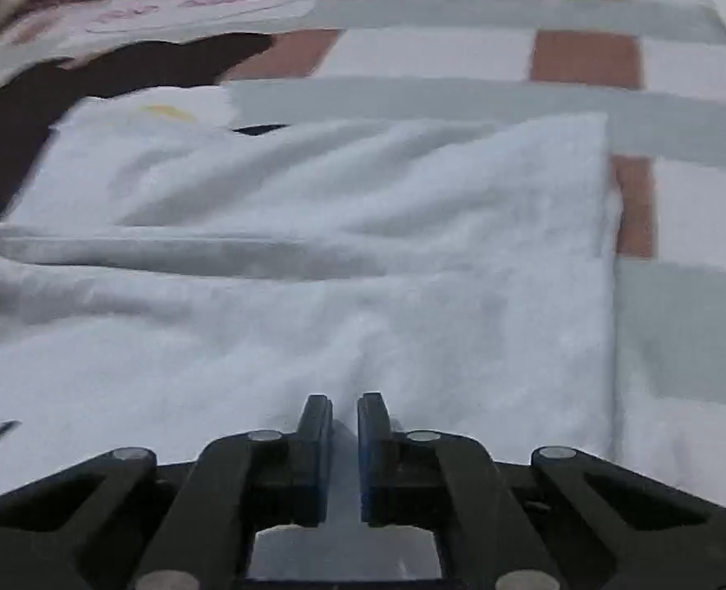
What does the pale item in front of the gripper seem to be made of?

It seems to be made of soft woven or knit fabric.

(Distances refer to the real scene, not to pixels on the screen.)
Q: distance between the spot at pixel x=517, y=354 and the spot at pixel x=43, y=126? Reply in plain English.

roughly 41.9 cm

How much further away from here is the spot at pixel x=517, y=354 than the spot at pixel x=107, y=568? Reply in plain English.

Around 10.9 cm deeper.

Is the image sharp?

No, it looks soft and a bit grainy, with little fine detail.

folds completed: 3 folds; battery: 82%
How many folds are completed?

3 folds

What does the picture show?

A dark two-fingered gripper is over a pale, wrinkled piece of cloth lying on a patterned fabric with white, grey-green and brown blocks.

